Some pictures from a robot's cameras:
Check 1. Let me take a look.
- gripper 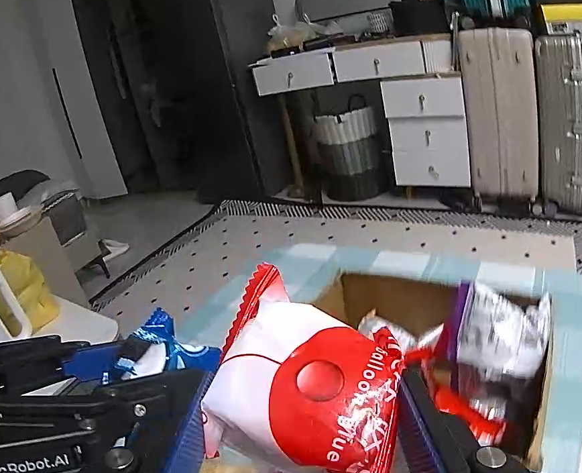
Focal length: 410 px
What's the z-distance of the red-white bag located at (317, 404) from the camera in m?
Depth: 0.10 m.
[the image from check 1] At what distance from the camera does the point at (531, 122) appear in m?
It's about 1.52 m away.
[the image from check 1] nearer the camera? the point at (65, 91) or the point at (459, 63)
The point at (459, 63).
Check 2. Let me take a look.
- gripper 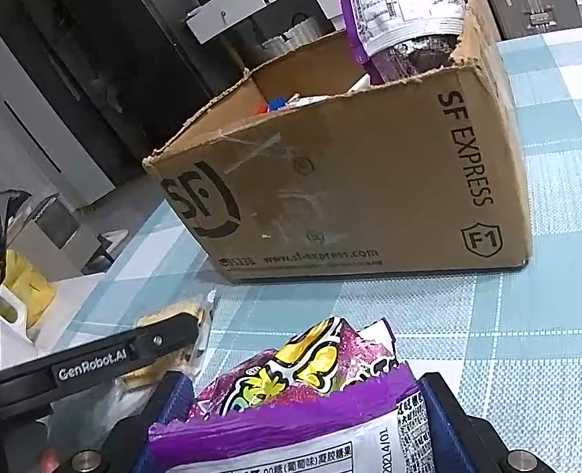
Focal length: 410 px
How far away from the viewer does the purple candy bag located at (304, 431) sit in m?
Depth: 0.08 m.
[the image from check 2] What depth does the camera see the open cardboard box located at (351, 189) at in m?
Roughly 0.20 m from the viewpoint.
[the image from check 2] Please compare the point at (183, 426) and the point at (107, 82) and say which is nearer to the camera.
That's the point at (183, 426).
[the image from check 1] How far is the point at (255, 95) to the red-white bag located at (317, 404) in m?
Approximately 2.42 m.
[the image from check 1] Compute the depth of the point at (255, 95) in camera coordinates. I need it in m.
The depth is 2.34 m.
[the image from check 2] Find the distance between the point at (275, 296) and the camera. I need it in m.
Looks like 0.28 m.
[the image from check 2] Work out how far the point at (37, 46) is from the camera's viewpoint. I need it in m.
Maybe 2.51 m.
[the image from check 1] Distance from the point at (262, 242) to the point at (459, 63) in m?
Somewhere around 1.27 m.
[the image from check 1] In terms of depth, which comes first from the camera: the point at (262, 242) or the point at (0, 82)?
The closer one is the point at (262, 242).
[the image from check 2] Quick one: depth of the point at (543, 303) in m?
Its depth is about 0.17 m.
